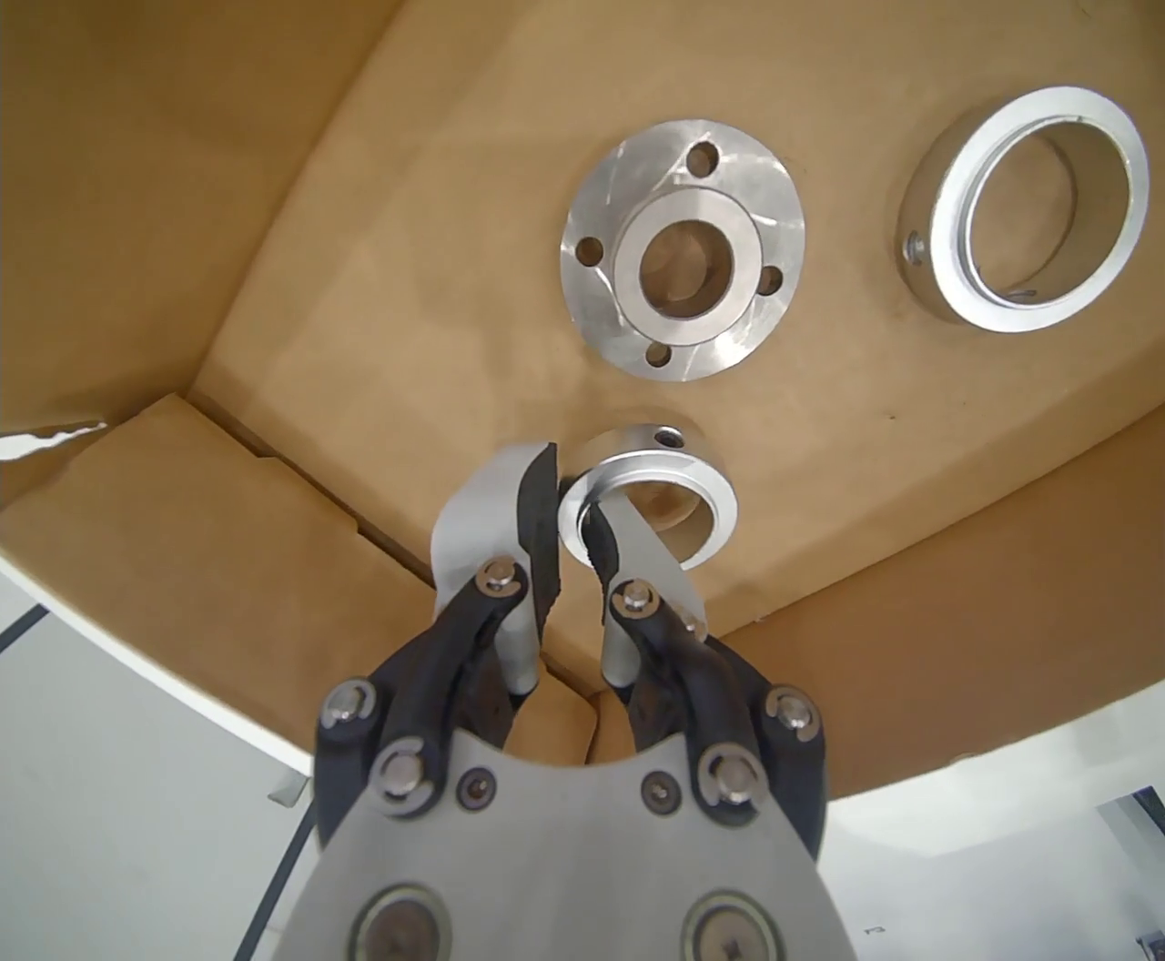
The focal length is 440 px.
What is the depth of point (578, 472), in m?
0.112
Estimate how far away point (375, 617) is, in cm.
15.0
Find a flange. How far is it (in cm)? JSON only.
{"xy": [697, 195], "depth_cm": 8.1}
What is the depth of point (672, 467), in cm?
10.6
